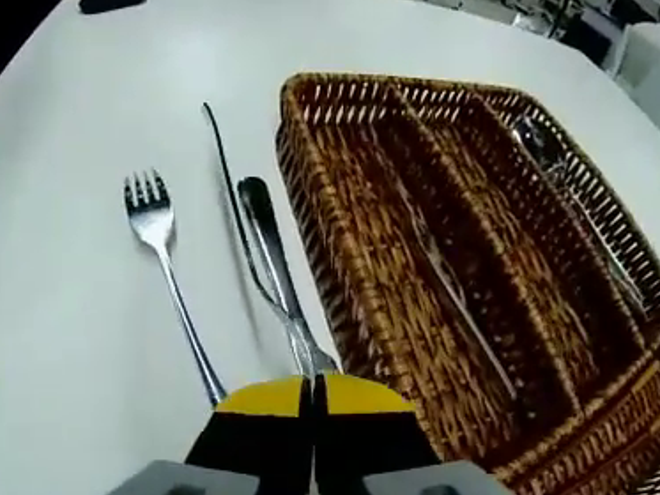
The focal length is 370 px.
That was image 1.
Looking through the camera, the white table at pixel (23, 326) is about 5.2 inches away.
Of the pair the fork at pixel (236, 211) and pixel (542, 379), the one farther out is the fork at pixel (236, 211).
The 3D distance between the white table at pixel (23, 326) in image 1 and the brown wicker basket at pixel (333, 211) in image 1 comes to 6.4 inches.
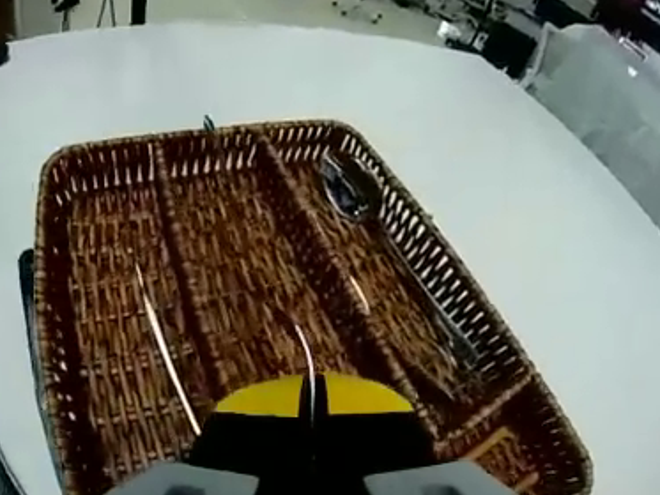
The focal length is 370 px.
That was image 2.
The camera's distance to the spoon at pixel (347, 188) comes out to 11.1 inches.
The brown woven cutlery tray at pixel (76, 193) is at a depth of 9.2 inches.
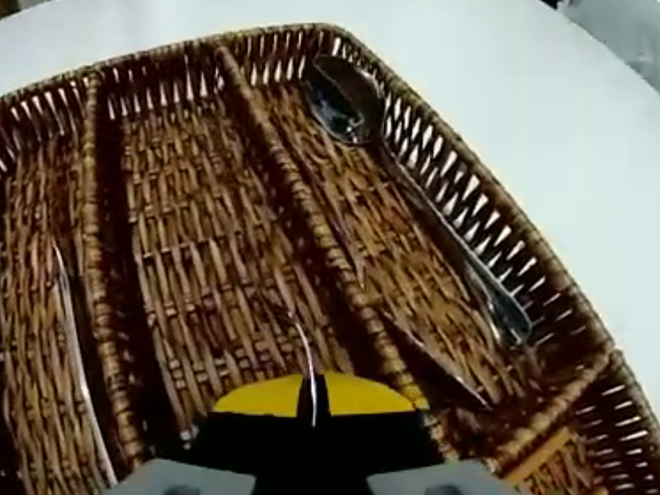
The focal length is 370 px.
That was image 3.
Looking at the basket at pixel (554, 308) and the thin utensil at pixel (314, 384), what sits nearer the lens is the thin utensil.
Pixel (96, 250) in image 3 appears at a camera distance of 4.6 inches.
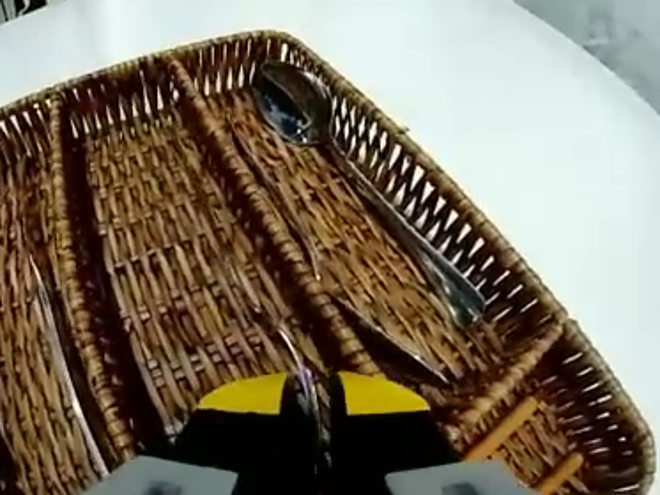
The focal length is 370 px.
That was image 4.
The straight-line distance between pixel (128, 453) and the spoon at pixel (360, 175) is 6.8 inches.
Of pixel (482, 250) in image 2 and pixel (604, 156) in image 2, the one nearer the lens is pixel (482, 250) in image 2.
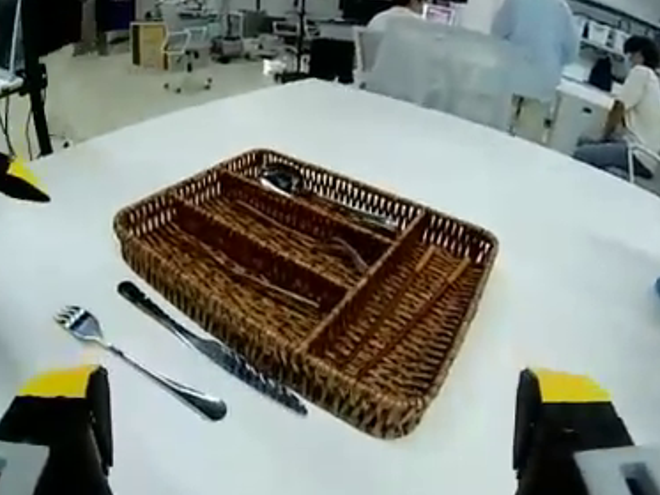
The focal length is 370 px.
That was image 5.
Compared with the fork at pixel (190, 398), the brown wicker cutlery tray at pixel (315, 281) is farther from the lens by 2.8 inches.
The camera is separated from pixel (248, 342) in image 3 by 5.8 inches.
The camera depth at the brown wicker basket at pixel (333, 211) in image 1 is 6.6 inches.
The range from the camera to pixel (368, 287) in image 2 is 10.4 inches.
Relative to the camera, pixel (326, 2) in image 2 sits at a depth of 133.3 inches.
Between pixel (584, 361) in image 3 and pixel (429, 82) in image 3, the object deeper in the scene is pixel (429, 82) in image 3.
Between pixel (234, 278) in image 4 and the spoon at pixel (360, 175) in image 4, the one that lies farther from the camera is the spoon at pixel (360, 175) in image 4.
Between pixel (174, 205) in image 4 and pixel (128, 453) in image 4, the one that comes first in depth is pixel (128, 453) in image 4.
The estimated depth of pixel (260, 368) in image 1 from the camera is 6.2 inches.
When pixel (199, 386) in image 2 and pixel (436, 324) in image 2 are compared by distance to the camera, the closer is pixel (199, 386) in image 2.
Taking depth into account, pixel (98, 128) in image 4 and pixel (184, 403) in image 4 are 7.4 inches apart.
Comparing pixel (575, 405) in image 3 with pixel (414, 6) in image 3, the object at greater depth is pixel (414, 6) in image 3.
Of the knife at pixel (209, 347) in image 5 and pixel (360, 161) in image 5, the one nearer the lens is the knife at pixel (209, 347) in image 5.
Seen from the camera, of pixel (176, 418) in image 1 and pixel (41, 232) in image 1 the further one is pixel (41, 232) in image 1.
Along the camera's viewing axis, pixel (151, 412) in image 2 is 6.7 inches out.
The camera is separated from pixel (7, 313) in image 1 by 5.2 inches.
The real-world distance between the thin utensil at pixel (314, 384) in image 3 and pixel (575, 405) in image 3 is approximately 4.8 inches.
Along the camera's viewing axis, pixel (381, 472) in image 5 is 9.0 inches out.
